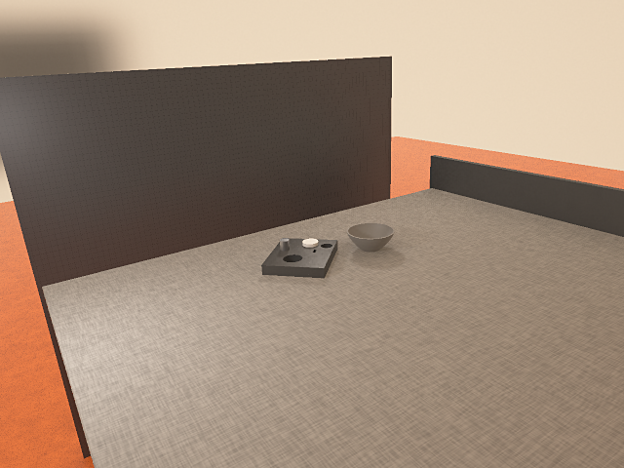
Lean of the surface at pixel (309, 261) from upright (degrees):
90 degrees
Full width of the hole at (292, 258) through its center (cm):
4.7 cm
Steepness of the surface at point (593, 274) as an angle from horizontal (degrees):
0 degrees
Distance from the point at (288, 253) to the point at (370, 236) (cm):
24.2 cm
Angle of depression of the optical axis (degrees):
20 degrees
